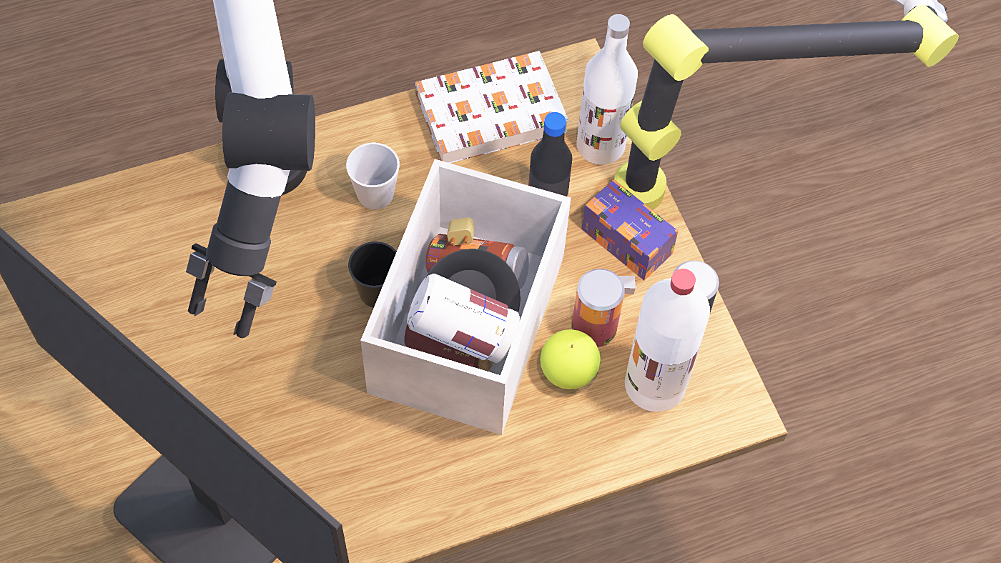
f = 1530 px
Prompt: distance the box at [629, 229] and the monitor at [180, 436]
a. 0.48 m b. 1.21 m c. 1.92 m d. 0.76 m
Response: d

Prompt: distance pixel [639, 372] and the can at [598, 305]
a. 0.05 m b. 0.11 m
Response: b

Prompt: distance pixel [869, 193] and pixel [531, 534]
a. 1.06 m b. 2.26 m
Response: a

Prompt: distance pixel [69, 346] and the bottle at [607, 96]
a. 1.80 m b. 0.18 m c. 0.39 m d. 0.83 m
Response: d

